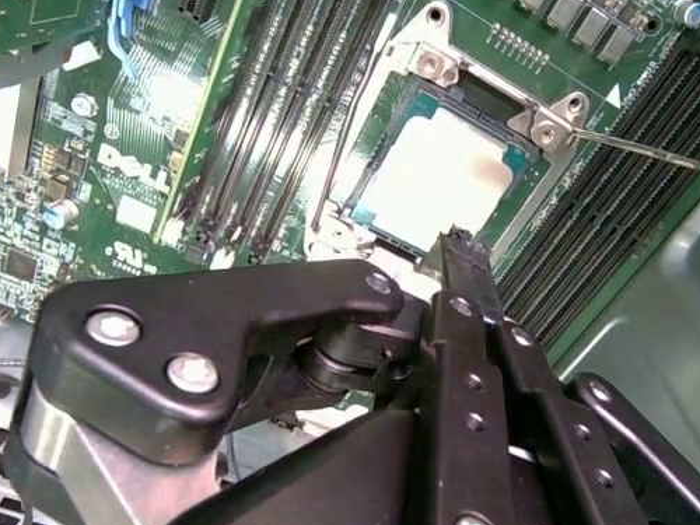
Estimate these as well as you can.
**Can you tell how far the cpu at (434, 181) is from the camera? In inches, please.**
7.7 in

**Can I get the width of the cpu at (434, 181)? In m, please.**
0.043 m

